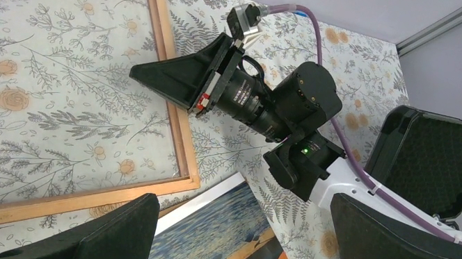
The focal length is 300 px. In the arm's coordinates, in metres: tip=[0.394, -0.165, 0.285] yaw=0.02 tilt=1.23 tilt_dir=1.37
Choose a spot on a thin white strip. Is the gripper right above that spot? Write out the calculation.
Thin white strip: at (198, 202)
Where the gripper would land: (135, 228)
Error right in the picture ≈ 0.078 m
Error up in the picture ≈ 0.038 m
Picture right, in the arm's axes = (cos(yaw), sin(yaw)) = (cos(0.02), sin(0.02)) = (1.000, 0.020)
Picture up, in the arm's axes = (-sin(yaw), cos(yaw)) = (-0.020, 1.000)
Move = error right * picture right + error up * picture up = 0.078 * (1.000, 0.020) + 0.038 * (-0.020, 1.000) = (0.077, 0.040) m
Goal = tip + move = (0.394, -0.165) + (0.077, 0.040) = (0.471, -0.125) m
Distance to move = sqrt(0.077^2 + 0.040^2) = 0.087 m
Lined up (within 0.02 m)? 0.087 >= 0.02, so no
